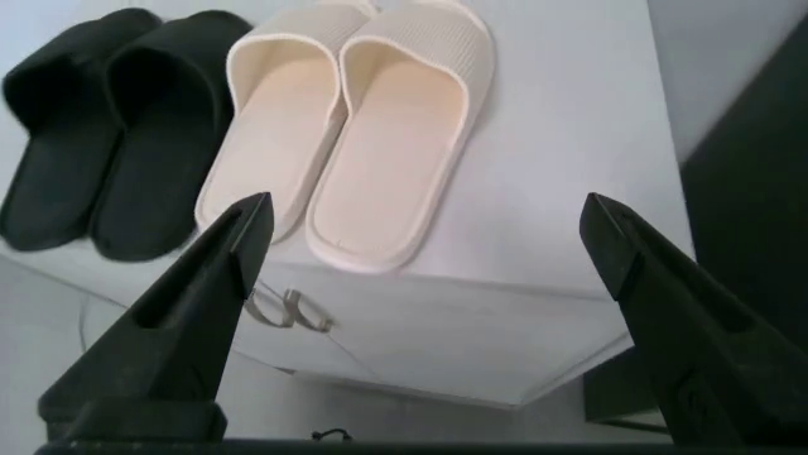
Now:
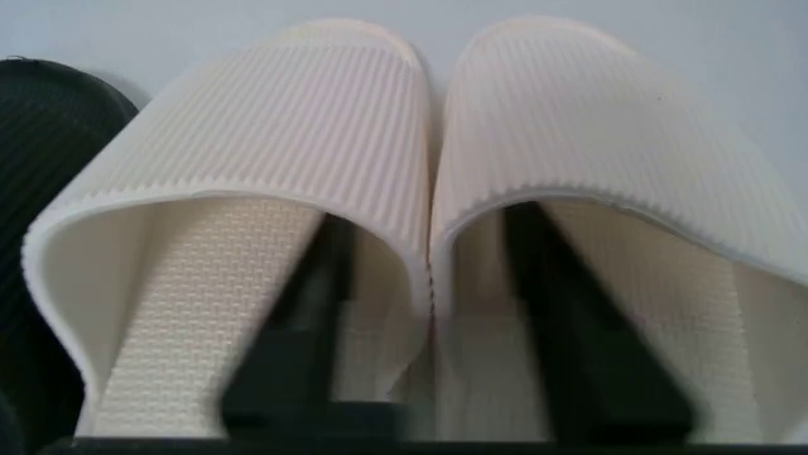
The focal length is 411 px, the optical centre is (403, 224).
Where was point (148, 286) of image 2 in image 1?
[259, 85]
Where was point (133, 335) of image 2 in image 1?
[252, 101]
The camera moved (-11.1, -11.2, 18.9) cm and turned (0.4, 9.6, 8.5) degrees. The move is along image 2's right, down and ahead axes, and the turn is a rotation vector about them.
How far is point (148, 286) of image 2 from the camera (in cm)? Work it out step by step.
Match in image 1: (259, 85)
Lens distortion: small
Without the rotation = (259, 85) rotated by (-0.4, -9.6, -8.5) degrees = (156, 107)
Parallax in y = 107 - 286 = -179 px
Pixels from centre = 107 - 224 = -117 px
Depth = (focal length * move down - pixels from centre * move ahead) / parallax = (411 * (-11.2) - (-117) * 18.9) / (-179) = (-4603.2 - (-2211.3)) / (-179) = -2391.9 / (-179) = 13.4 cm
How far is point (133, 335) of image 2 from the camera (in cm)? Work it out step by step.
Match in image 1: (252, 101)
Lens distortion: small
Without the rotation = (252, 101) rotated by (-0.4, -9.6, -8.5) degrees = (150, 125)
Parallax in y = 125 - 335 = -210 px
Pixels from centre = 125 - 224 = -99 px
Depth = (focal length * move down - pixels from centre * move ahead) / parallax = (411 * (-11.2) - (-99) * 18.9) / (-210) = (-4603.2 - (-1871.1)) / (-210) = -2732.1 / (-210) = 13.0 cm
